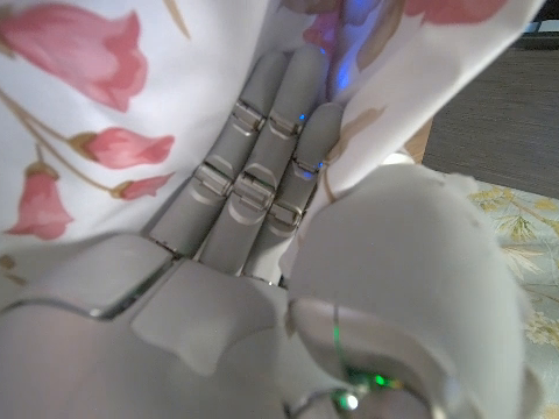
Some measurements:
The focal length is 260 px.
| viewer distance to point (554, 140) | 1.35 meters |
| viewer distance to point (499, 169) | 1.53 meters |
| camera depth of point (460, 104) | 1.57 meters |
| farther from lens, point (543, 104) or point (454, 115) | Point (454, 115) |
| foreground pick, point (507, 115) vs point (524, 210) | Point (524, 210) |
